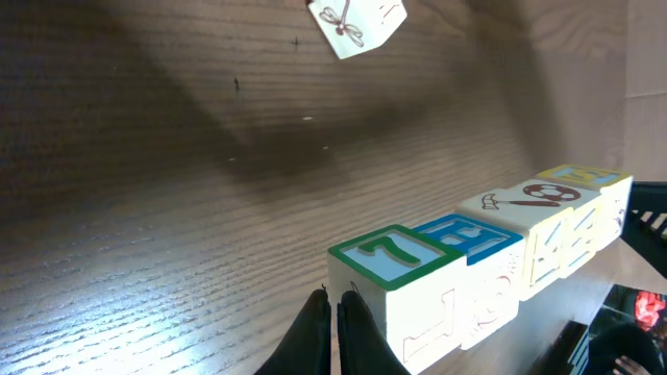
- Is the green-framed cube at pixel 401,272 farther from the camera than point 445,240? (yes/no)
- no
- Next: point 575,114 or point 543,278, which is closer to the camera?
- point 543,278
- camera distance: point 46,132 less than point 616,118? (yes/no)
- yes
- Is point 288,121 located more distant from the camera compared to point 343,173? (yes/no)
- no
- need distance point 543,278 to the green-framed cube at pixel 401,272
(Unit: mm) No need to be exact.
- 71 millimetres
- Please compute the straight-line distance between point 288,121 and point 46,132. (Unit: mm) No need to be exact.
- 89 millimetres
